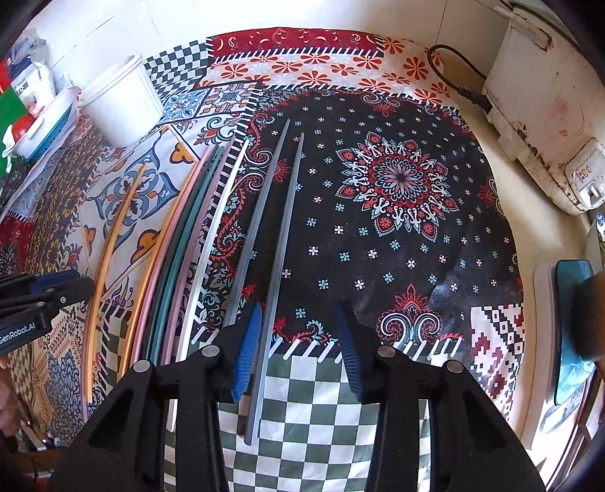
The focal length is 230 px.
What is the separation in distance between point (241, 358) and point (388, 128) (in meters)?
0.22

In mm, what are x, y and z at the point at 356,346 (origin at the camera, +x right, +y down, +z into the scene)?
(23, 36, 80)

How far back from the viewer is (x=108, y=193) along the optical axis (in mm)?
184

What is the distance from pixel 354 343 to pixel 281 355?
6.3cm

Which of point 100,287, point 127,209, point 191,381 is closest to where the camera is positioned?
point 191,381

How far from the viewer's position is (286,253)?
15.1 cm

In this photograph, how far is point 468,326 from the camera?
0.406 feet

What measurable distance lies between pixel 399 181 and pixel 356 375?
0.487 ft

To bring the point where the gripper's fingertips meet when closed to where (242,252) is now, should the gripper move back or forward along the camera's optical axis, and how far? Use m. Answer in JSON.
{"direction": "forward", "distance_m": 0.022}

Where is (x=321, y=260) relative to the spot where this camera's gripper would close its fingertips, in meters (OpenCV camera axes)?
(0.015, -0.030, 0.019)

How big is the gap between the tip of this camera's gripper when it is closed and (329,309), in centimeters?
2.1

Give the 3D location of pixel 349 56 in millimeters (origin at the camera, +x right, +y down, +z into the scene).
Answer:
(75, -269, 237)

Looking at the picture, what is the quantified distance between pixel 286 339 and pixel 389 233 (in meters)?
0.10

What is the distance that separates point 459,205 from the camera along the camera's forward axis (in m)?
0.16

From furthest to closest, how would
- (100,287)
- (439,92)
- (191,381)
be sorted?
(439,92)
(100,287)
(191,381)

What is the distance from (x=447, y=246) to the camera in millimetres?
145

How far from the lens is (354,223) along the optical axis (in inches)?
6.13

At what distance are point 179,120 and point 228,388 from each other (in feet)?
0.89

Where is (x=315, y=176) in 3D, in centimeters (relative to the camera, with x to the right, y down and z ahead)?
(1.5, -5.6, 17.2)

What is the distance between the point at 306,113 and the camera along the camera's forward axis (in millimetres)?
200

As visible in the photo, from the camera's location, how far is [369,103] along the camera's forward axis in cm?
20.3

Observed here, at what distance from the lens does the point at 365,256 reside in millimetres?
147

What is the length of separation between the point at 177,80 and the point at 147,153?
17.7 cm

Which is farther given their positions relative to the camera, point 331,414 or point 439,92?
point 439,92

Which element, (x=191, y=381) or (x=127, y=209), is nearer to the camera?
(x=191, y=381)

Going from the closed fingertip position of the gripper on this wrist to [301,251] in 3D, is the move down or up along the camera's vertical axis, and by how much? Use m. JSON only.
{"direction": "up", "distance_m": 0.035}

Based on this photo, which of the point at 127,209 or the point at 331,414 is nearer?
the point at 331,414
